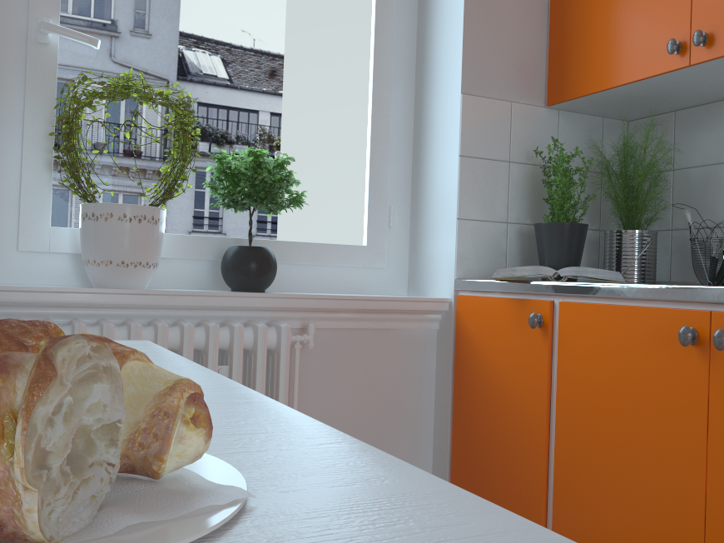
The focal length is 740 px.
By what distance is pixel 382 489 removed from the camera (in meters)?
0.28

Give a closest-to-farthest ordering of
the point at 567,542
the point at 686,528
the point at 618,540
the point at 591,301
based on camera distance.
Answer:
the point at 567,542 < the point at 686,528 < the point at 618,540 < the point at 591,301

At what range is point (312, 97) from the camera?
2.25 meters

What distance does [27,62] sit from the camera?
1872mm

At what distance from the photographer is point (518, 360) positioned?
193cm

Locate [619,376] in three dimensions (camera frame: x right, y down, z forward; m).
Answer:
(0.56, 0.23, 1.63)

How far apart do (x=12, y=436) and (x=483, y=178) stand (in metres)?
2.12

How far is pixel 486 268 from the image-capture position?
7.36 ft

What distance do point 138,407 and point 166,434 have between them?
15 millimetres

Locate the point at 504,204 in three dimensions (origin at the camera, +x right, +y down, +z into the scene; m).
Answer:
(0.43, -0.20, 2.27)

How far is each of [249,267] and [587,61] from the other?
3.79 feet

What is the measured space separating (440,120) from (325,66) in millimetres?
393

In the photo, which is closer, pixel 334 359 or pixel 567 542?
pixel 567 542

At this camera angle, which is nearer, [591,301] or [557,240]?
[591,301]

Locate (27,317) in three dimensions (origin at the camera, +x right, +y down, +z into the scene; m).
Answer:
(-0.80, 0.11, 1.73)

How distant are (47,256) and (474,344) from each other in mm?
1190

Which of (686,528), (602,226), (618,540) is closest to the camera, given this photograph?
(686,528)

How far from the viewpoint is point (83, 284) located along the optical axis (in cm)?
196

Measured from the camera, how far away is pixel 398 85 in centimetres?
241

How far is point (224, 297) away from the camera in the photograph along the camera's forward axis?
6.23ft

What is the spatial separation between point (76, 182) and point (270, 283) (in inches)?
22.5

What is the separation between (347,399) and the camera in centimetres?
213

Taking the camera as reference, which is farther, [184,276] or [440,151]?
[440,151]
